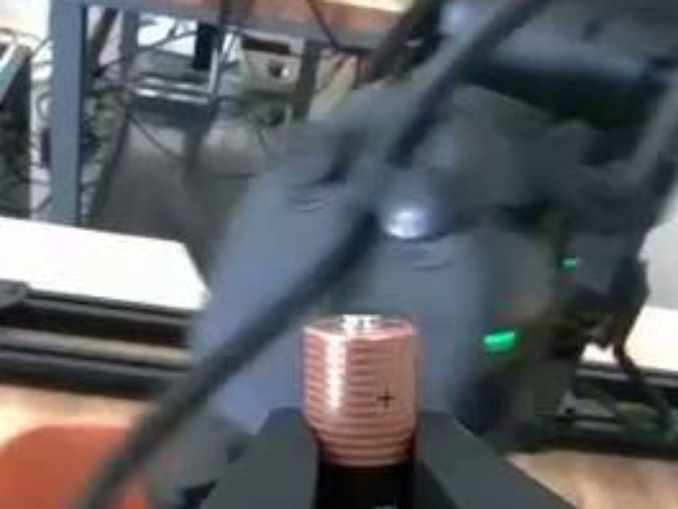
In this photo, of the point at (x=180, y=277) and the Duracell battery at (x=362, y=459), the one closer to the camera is the Duracell battery at (x=362, y=459).
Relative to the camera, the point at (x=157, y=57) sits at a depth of 2.59 m.
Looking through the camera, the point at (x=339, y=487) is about 0.09 m away.
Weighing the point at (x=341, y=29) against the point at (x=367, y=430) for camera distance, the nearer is the point at (x=367, y=430).
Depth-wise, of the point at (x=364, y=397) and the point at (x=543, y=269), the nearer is the point at (x=364, y=397).
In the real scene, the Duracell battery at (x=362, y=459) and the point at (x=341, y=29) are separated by 1.38 m, point to point.
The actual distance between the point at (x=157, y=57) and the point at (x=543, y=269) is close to 2.56 m.
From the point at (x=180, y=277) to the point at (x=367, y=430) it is 0.50 m.
